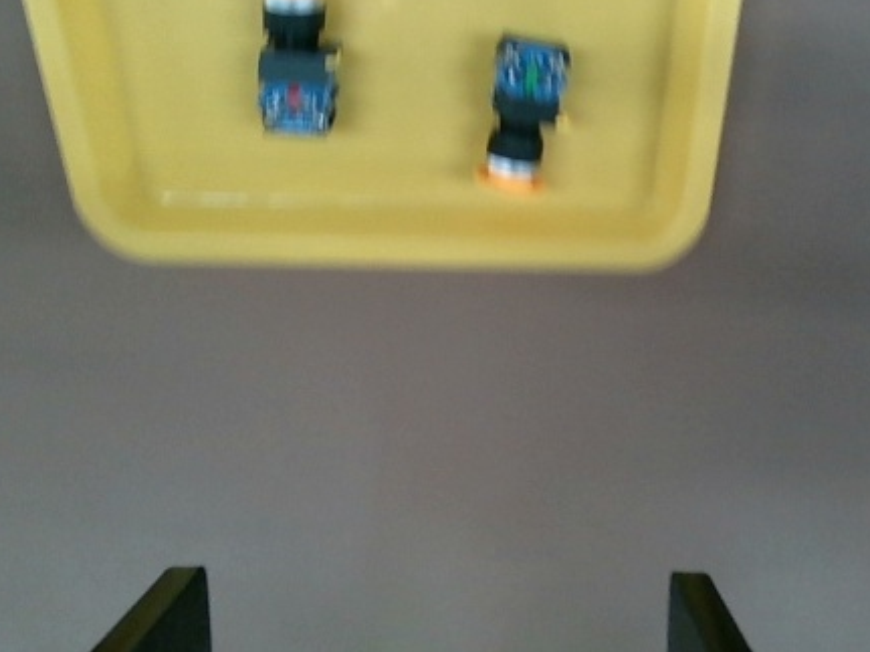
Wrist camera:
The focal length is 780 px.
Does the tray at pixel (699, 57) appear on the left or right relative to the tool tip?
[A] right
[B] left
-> A
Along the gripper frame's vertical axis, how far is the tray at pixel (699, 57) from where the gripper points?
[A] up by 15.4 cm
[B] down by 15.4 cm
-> A
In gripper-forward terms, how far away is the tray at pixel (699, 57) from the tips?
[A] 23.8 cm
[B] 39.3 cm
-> A
